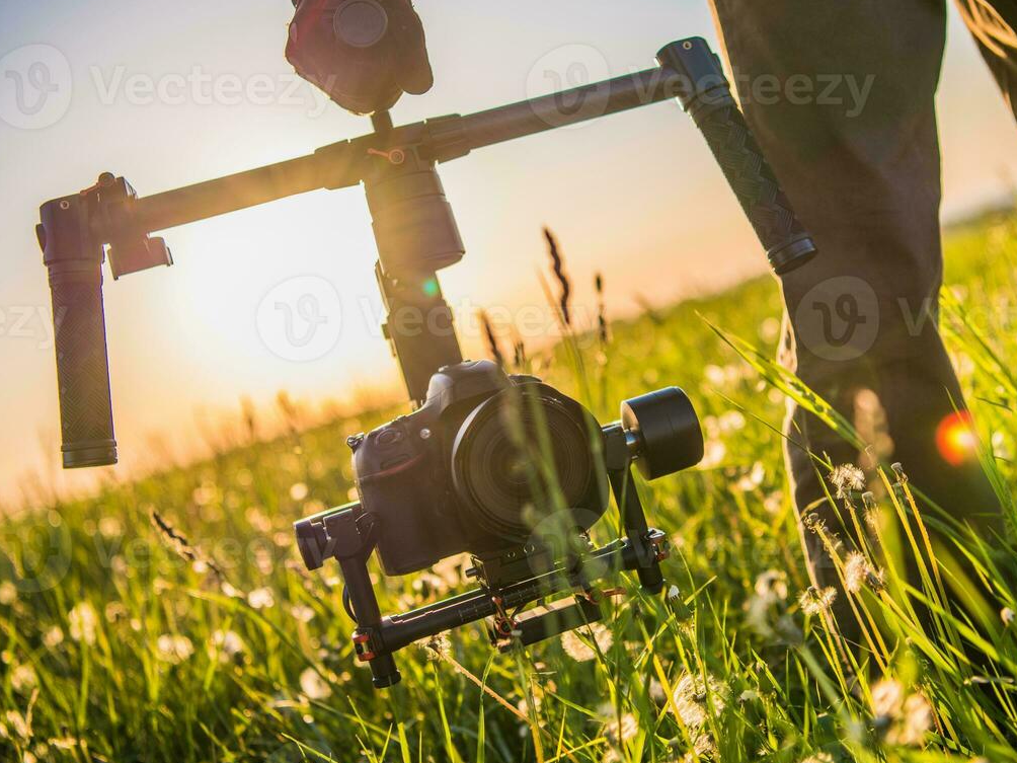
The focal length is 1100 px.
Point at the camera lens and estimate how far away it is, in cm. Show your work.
Position in the image: (527, 460)
Opposite edges: (452, 479), (591, 443)
Size in the image = √((591 - 452)² + (479 - 443)²) = 144 px
Actual size ≈ 7.3 cm
Distance from the camera = focal length · actual size / size in the image = 1100 · 7.3 / 144 = 55.8 cm
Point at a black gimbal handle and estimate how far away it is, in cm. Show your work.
Position in the image: (77, 327)
Opposite edges: (68, 197), (89, 465)
Size in the image = √((89 - 68)² + (465 - 197)²) = 269 px
Actual size ≈ 14.8 cm
Distance from the camera = focal length · actual size / size in the image = 1100 · 14.8 / 269 = 60.5 cm
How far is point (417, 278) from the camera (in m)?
0.614
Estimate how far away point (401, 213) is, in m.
0.612
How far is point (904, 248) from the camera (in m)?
0.648
